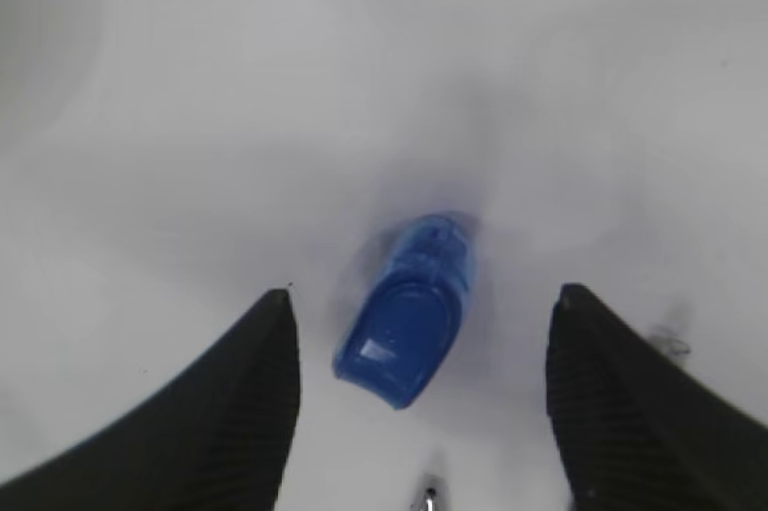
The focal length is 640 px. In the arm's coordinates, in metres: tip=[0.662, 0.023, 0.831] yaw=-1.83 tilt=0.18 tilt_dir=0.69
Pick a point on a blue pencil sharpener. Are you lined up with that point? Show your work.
Blue pencil sharpener: pixel (410, 308)
Going straight down, the gripper lands at: (420, 295)
Offset right in the image ~ -0.001 m
Offset up in the image ~ -0.002 m
Image right, in the arm's axes = (cos(yaw), sin(yaw)) = (cos(-1.83), sin(-1.83)) = (-0.256, -0.967)
Image up, in the arm's axes = (-sin(yaw), cos(yaw)) = (0.967, -0.256)
Move = offset right * image right + offset up * image up = -0.001 * (-0.256, -0.967) + (-0.002) * (0.967, -0.256) = (-0.002, 0.001) m
Target = tip + move = (0.662, 0.023) + (-0.002, 0.001) = (0.660, 0.024) m
Length of the move = sqrt((-0.002)**2 + 0.001**2) = 0.002 m
Lined up (within 0.02 m)? 0.002 < 0.02, so yes
